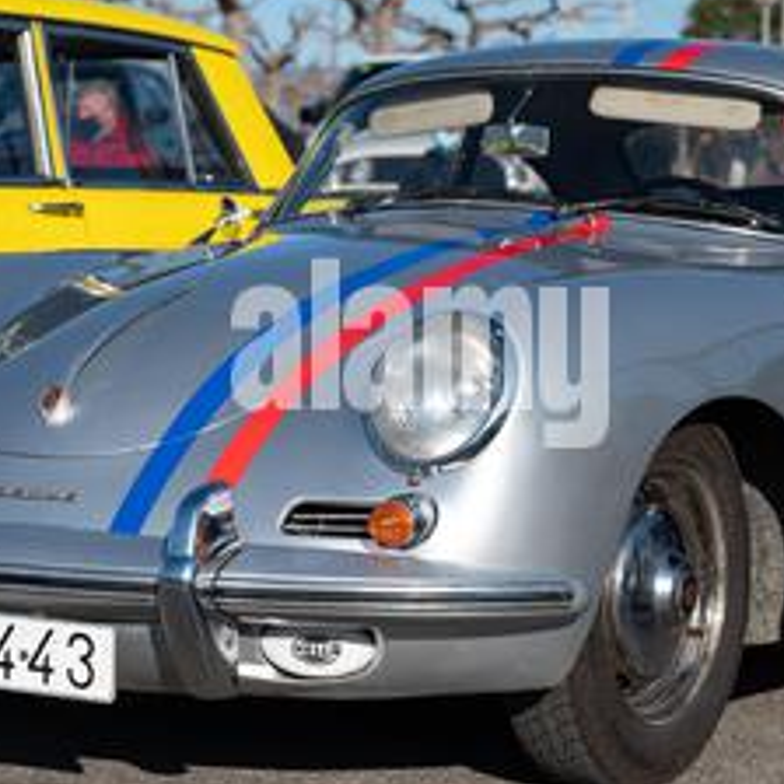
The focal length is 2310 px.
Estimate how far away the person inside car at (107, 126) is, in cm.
732.8
